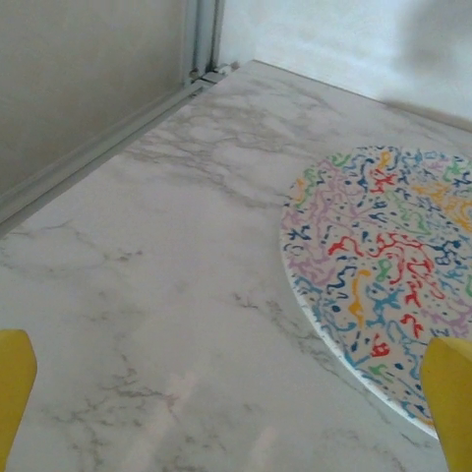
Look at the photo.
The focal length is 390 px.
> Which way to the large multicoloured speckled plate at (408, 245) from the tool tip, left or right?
In this image, the large multicoloured speckled plate sits on the gripper's right.
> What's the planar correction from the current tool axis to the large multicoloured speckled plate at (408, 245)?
To line the gripper up with the large multicoloured speckled plate at (408, 245) in its own frame, it should move 0.119 m right and 0.059 m down.
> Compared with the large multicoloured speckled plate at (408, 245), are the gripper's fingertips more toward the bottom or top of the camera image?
The gripper's fingertips are nearer the bottom of the camera image than the large multicoloured speckled plate at (408, 245).
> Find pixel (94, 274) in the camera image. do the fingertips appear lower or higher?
The fingertips are lower in the camera image.
